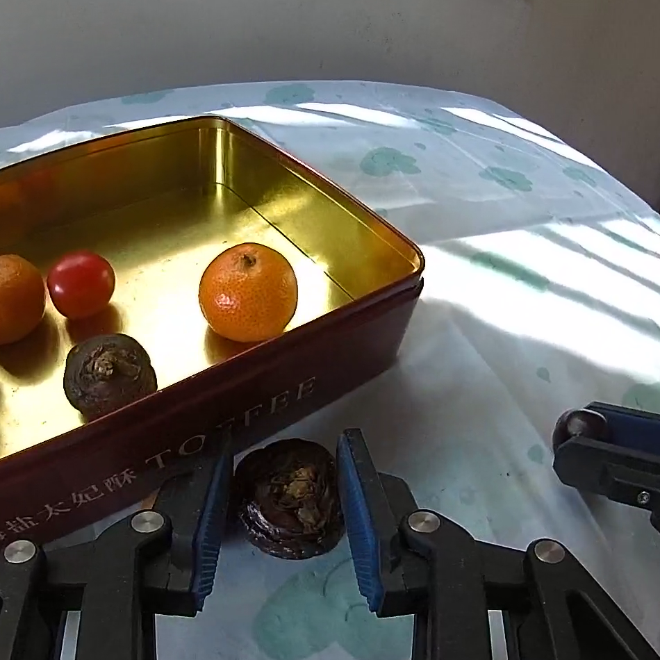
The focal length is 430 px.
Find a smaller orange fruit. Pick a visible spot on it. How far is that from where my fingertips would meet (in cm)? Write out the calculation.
Where the fingertips would meet: pixel (279, 440), depth ~ 13.1 cm
Smaller orange fruit: pixel (248, 290), depth ~ 15.7 cm
Ahead = object depth - fingertip depth = 15.7 - 13.1 = 2.6 cm
Right of the fingertips ~ -1.2 cm
Down from the fingertips ~ -4.9 cm
Distance = sqrt(ahead**2 + right**2 + down**2) = sqrt(2.6**2 + (-1.2)**2 + (-4.9)**2) = 5.7 cm
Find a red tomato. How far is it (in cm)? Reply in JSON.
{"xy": [82, 281], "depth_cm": 16.4}
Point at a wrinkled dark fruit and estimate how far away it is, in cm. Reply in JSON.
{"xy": [286, 506], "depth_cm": 11.2}
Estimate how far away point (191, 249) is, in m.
0.220
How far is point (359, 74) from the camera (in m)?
0.596
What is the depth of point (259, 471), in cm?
12.0
